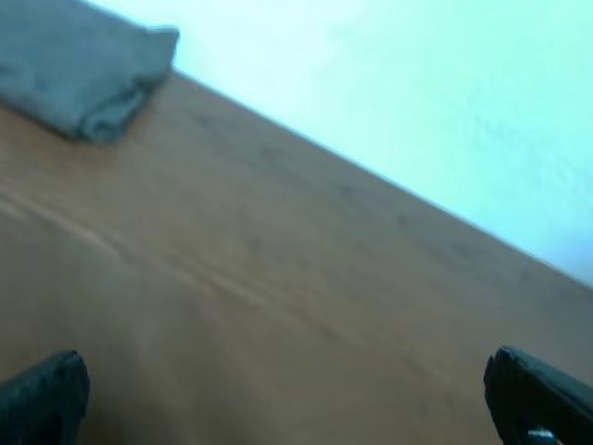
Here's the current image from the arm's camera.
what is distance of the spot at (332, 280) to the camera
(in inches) ~16in
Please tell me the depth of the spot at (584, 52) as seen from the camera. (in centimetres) ~54cm
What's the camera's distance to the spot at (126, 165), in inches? ~14in
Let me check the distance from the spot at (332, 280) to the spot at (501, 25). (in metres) ~0.39m
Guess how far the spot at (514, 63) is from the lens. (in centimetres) ~55cm
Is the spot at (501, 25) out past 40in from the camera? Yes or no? no
